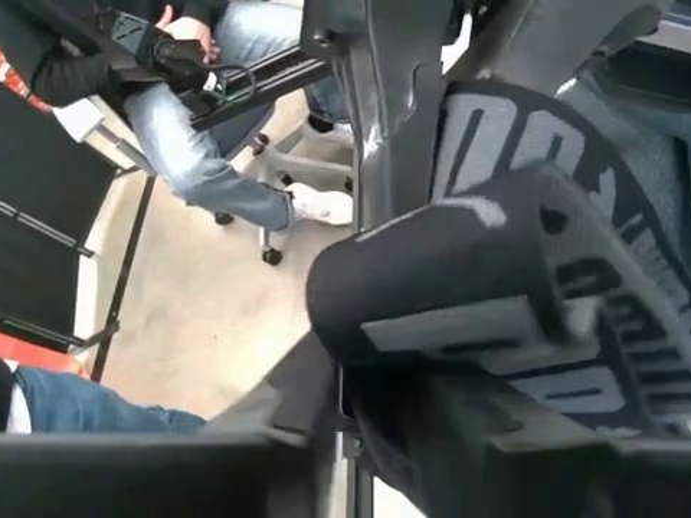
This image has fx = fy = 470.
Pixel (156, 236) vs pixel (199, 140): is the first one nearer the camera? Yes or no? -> no
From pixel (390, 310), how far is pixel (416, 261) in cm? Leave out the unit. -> 0.9
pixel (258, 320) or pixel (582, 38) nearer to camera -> pixel (582, 38)
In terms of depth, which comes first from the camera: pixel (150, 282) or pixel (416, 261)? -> pixel (416, 261)
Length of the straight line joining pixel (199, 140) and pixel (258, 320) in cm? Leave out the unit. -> 67.3
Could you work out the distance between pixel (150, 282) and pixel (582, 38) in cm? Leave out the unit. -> 212.3
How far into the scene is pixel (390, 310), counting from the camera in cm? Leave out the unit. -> 7.8
